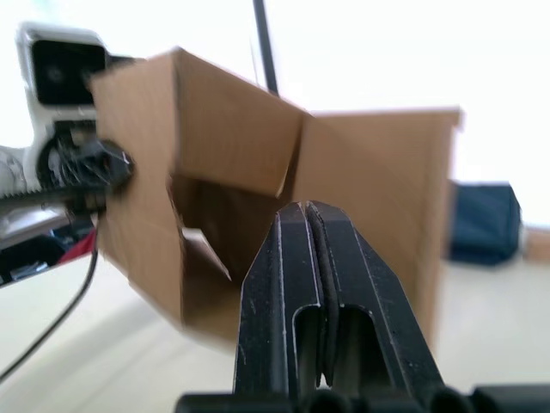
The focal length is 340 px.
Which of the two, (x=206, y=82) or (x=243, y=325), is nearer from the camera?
(x=243, y=325)

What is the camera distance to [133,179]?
142 millimetres

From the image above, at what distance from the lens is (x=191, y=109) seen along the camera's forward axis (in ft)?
0.36

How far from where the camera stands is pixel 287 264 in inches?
2.59

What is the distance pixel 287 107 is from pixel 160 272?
0.08 metres

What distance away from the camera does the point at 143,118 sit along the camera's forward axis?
125mm

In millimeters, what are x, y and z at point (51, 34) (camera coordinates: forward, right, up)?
(182, -124, 94)

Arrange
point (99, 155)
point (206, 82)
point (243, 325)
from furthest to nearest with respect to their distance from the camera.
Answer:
point (99, 155), point (206, 82), point (243, 325)

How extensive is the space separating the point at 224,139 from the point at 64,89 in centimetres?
13.3

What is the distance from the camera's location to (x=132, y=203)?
0.475ft

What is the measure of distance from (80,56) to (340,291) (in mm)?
206

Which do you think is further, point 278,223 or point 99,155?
point 99,155

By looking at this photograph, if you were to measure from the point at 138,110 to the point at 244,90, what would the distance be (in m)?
0.04

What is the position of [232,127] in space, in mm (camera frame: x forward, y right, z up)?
(123, -16, 28)

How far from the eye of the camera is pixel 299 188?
0.15m

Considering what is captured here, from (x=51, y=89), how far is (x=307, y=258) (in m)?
0.20

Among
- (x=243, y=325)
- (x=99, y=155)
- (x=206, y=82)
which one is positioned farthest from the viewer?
(x=99, y=155)

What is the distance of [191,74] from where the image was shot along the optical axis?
10.6 cm

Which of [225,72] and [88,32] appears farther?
[88,32]

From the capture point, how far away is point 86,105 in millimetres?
201

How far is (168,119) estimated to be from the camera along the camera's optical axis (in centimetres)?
10.9

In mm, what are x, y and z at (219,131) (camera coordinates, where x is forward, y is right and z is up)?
(119, -20, 26)

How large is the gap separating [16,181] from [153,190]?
17.9 cm
